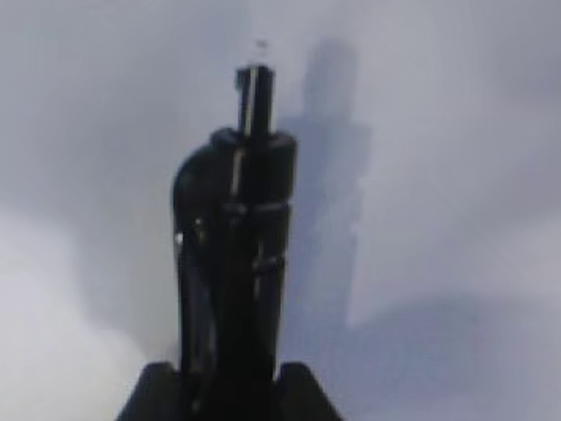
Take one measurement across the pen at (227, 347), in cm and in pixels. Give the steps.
Actual span ≈ 1.3 cm
Endpoints: (180, 343), (275, 353)
Apparent span = sqrt((275 - 180)^2 + (353 - 343)^2) = 96 px
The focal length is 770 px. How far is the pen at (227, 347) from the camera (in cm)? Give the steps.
Depth = focal length * actual span / apparent span = 770 * 1.3 / 96 = 10.4 cm
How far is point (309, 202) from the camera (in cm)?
11.8
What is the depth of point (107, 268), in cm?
12.4
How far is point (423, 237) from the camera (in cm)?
11.9
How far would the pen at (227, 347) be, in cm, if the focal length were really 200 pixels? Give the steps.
Depth = focal length * actual span / apparent span = 200 * 1.3 / 96 = 2.7 cm
